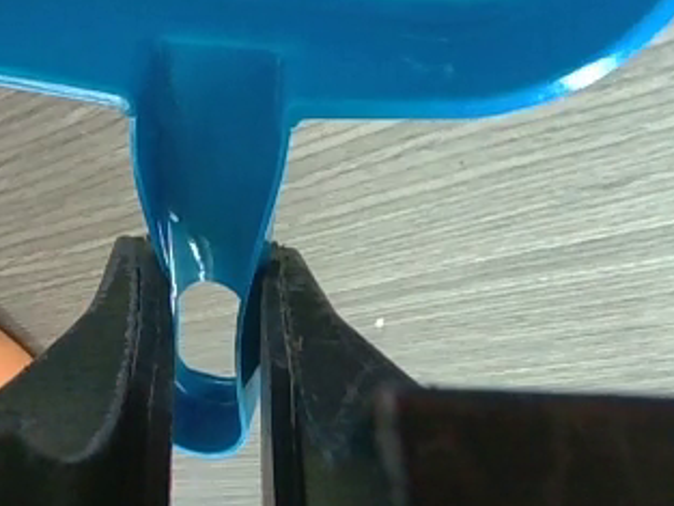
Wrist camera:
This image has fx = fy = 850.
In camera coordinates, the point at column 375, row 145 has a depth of nineteen centimetres.
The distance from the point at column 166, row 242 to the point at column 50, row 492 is eight centimetres.
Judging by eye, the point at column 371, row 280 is twenty-three centimetres from the camera.
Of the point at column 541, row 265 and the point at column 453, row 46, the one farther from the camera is the point at column 541, row 265.
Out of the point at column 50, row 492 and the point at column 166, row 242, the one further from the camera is the point at column 166, row 242.
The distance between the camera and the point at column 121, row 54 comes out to eleven centimetres.
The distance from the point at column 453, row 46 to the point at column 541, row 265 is eleven centimetres.
